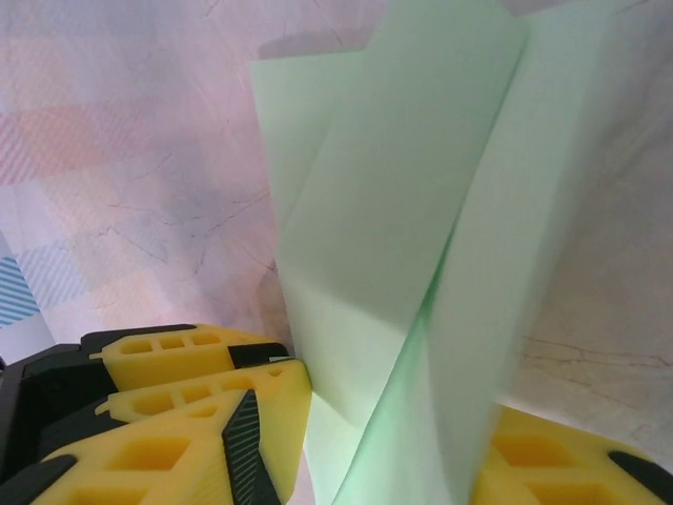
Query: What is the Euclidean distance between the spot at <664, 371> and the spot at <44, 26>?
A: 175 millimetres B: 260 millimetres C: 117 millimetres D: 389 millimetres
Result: B
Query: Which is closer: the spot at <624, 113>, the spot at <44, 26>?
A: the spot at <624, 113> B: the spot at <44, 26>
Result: A
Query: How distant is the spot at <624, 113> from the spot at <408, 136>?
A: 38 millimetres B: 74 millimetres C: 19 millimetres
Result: A
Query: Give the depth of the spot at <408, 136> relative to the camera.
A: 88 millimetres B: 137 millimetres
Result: A
